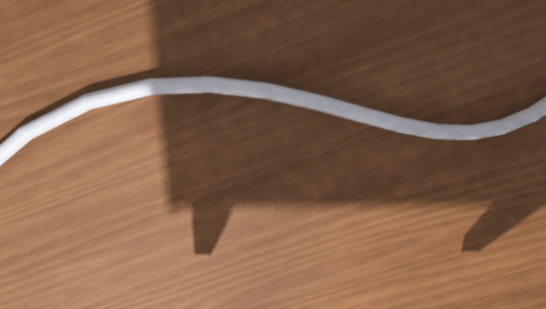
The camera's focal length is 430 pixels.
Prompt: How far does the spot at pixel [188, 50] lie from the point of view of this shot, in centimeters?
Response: Approximately 10.8 centimeters

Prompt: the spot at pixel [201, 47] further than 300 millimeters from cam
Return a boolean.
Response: False

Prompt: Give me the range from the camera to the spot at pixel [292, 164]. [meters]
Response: Approximately 0.117 meters

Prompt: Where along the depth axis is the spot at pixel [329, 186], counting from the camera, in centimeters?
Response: Approximately 11.9 centimeters

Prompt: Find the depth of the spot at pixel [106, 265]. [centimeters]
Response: Approximately 12.8 centimeters

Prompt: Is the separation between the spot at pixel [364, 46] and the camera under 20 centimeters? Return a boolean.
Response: True

